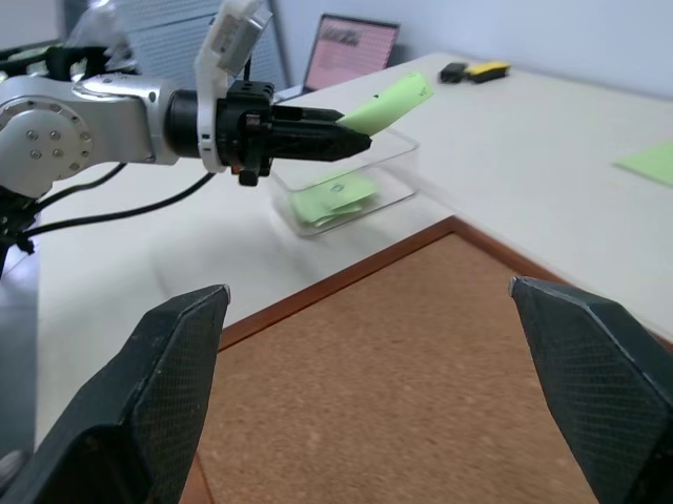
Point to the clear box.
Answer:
[347, 189]

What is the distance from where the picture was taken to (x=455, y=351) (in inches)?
10.66

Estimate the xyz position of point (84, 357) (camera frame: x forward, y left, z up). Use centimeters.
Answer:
(31.1, 18.7, -8.0)

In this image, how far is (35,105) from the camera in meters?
0.254

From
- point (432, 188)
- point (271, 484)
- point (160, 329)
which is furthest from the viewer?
point (432, 188)

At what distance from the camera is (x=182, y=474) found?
2.83 inches

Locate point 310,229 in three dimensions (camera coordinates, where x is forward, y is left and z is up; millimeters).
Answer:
(412, 20, 23)

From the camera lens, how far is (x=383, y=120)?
294 mm

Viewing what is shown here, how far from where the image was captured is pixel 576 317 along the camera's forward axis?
0.247ft

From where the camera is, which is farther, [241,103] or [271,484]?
[241,103]

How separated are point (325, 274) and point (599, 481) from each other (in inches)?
11.51

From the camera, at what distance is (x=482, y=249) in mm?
348

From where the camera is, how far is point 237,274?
0.367 metres

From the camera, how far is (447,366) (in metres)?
0.262

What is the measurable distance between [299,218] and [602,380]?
0.372 metres

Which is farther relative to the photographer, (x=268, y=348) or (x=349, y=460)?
(x=268, y=348)

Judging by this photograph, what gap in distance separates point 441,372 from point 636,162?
36.5 cm

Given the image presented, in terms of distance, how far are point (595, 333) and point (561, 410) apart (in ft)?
0.064
